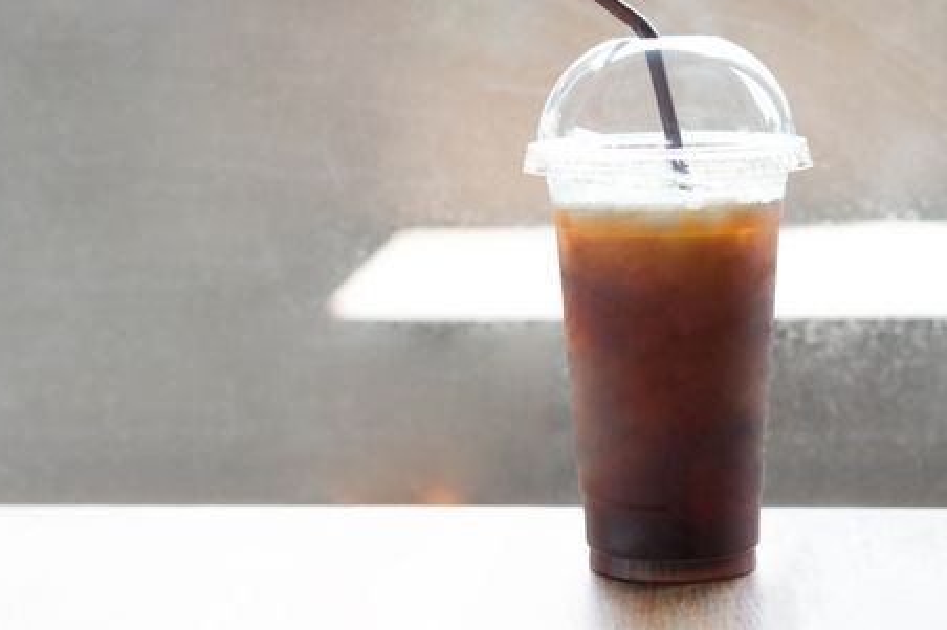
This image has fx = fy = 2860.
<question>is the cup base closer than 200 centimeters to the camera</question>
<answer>Yes</answer>
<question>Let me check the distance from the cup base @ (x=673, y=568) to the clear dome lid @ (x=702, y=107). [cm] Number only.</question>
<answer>15.7</answer>
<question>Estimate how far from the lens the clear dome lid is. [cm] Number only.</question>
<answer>97.8</answer>
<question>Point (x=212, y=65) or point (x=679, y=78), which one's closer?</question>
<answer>point (x=679, y=78)</answer>
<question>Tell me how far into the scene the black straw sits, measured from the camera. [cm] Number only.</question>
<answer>97.3</answer>
